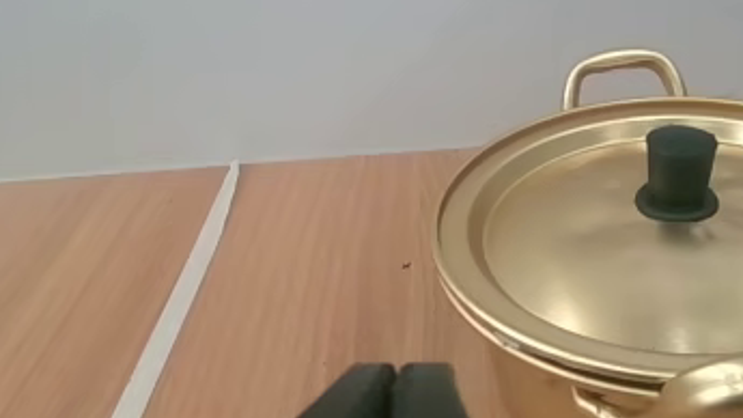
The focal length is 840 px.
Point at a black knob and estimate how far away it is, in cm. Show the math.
Location: (681, 154)
Opposite edges: (677, 126), (677, 220)
Size in the image = 220 - 126 = 94 px
True size ≈ 3.1 cm
Depth = focal length * true size / size in the image = 840 * 3.1 / 94 = 27.7 cm
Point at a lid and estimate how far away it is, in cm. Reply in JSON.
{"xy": [647, 240], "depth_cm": 27.0}
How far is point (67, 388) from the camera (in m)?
0.342
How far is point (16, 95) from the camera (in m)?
0.475
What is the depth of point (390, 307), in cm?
37.6
